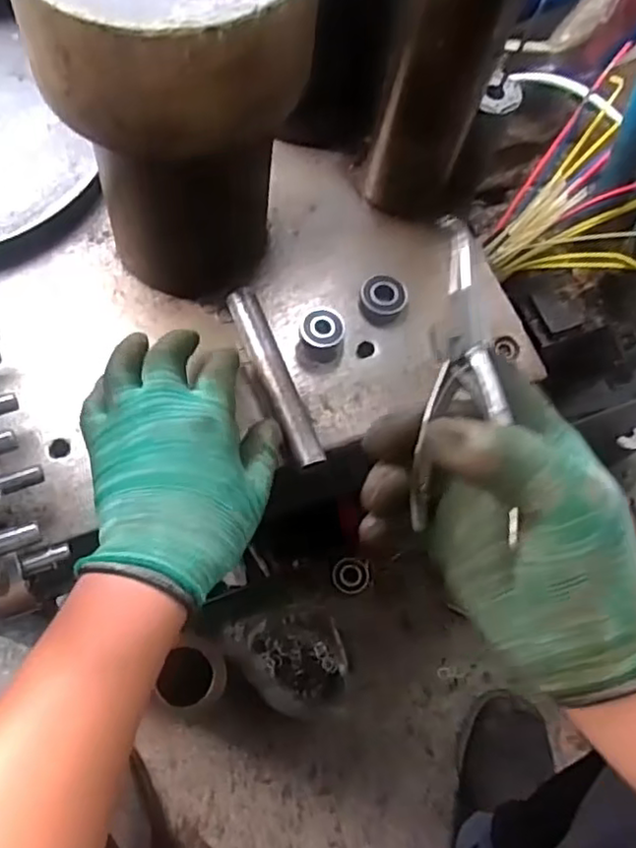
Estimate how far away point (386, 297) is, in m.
0.482
